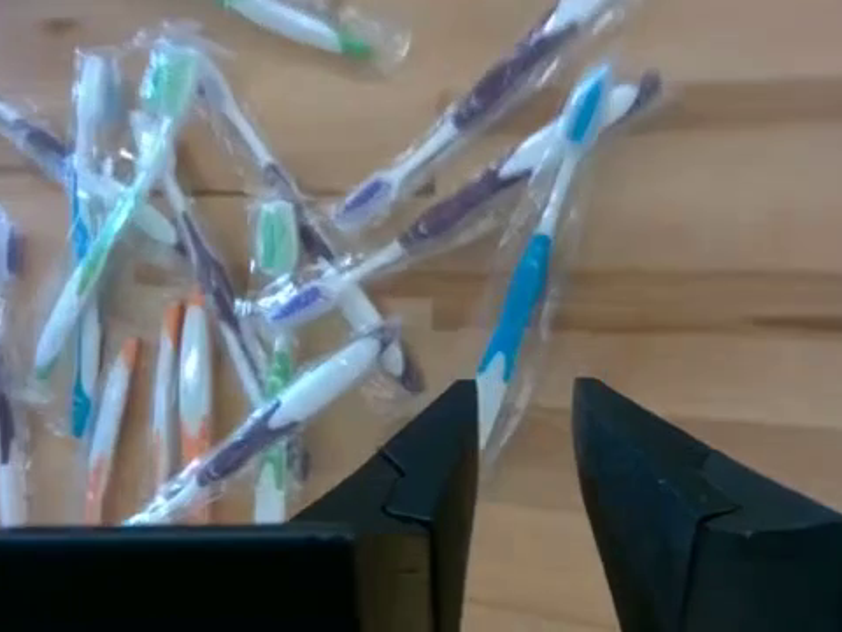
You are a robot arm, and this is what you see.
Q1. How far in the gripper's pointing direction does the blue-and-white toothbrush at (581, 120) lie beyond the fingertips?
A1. 13.1 cm.

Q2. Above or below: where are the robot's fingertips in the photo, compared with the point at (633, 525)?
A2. Above.

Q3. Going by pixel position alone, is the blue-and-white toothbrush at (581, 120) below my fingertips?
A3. No.

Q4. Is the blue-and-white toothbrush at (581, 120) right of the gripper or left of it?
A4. Right.

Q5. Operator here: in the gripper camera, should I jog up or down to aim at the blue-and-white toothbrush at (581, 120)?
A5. Up.

